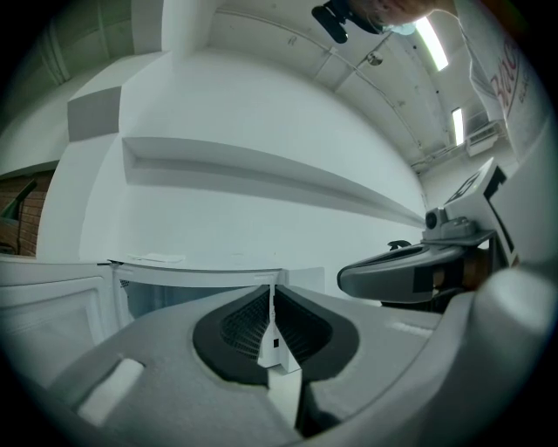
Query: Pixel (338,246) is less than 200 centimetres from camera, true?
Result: Yes
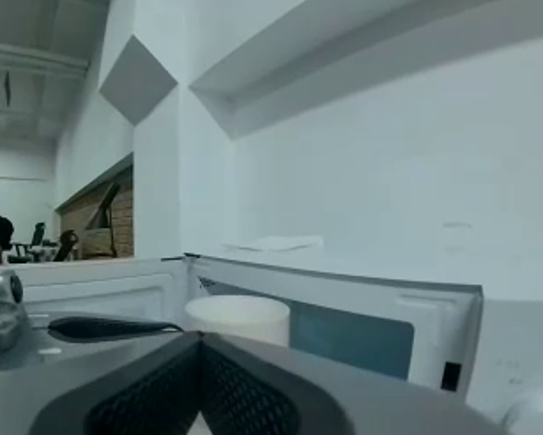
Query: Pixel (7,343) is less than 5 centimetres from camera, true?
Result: No
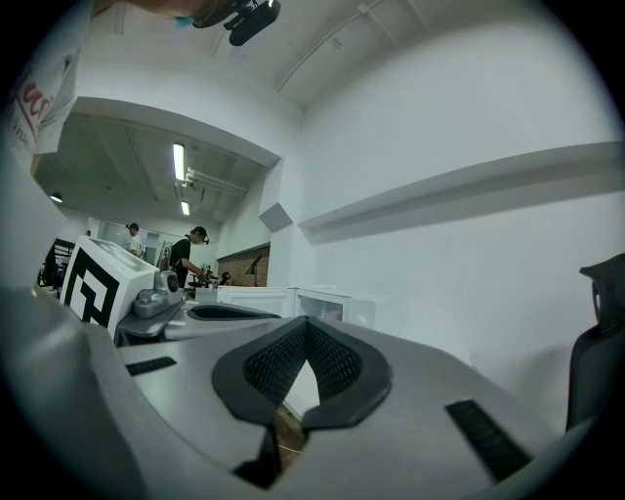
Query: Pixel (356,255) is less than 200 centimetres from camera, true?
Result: Yes
